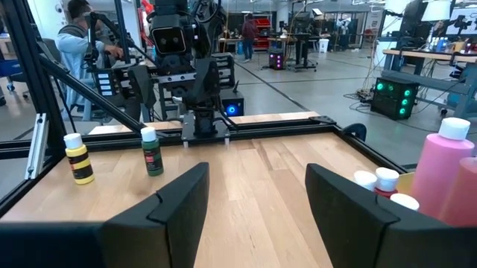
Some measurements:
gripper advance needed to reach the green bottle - 34 cm
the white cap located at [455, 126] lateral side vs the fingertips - right
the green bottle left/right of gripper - left
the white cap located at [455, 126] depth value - 31 cm
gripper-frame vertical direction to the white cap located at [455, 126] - down
